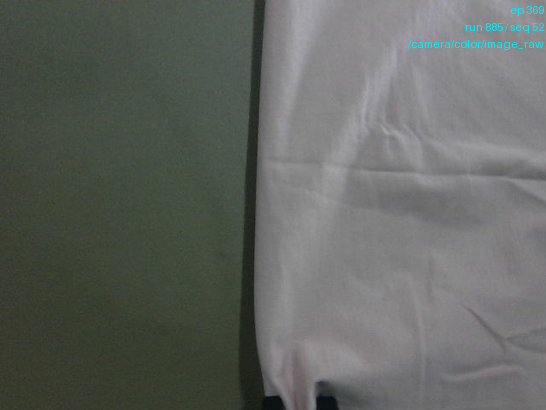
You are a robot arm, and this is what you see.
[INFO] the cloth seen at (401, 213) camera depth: 7 in
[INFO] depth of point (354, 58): 7 in
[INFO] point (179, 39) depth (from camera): 6 in
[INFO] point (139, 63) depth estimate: 6 in
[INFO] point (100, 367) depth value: 6 in
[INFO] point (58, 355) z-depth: 6 in
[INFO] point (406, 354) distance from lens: 7 in
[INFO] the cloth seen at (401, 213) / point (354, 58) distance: 3 in
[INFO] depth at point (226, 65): 7 in
